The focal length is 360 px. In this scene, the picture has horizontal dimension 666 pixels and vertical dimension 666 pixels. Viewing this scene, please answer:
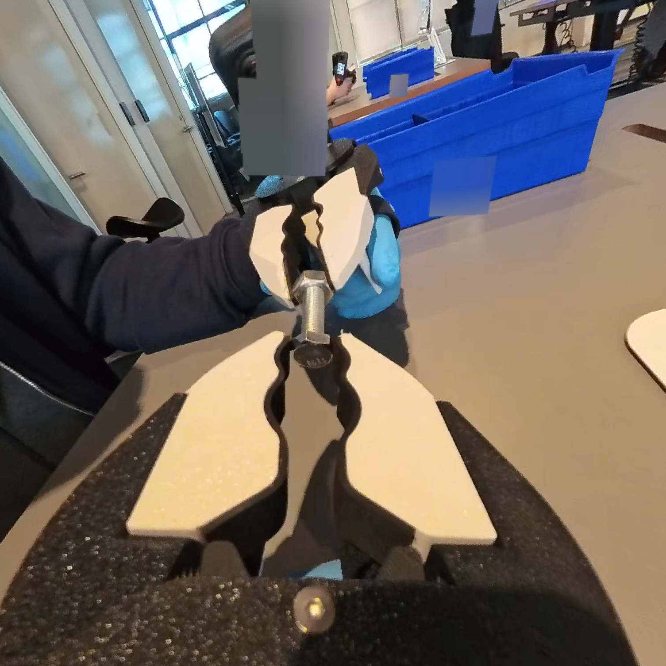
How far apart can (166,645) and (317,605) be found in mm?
21

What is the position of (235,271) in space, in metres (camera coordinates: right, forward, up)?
(-0.097, 0.346, 0.058)

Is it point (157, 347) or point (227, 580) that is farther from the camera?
point (157, 347)

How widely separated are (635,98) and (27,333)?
843 millimetres

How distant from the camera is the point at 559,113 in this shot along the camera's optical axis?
1.269ft

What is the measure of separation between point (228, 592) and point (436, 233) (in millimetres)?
416

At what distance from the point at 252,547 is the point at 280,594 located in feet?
0.08

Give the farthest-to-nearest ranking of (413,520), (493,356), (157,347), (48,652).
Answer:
1. (157,347)
2. (493,356)
3. (413,520)
4. (48,652)

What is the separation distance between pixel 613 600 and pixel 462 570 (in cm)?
12.1

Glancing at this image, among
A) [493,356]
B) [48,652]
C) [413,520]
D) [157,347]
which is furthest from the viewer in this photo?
[157,347]

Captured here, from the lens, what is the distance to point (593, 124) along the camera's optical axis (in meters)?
0.40

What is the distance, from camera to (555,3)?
308.5 centimetres

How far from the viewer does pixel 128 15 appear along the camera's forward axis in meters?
3.21

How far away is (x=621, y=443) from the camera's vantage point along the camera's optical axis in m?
0.17

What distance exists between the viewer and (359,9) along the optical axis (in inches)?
209.63

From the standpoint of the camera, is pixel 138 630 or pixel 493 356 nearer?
pixel 138 630

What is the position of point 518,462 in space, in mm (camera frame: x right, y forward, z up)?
(91, 179, -65)

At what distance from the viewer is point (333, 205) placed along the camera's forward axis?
0.20 meters

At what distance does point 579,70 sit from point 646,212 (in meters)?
0.15

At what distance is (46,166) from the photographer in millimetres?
1962

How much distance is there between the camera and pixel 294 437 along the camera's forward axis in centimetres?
23.0

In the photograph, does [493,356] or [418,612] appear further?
[493,356]

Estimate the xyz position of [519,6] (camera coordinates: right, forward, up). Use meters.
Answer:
(2.138, 4.635, 3.778)
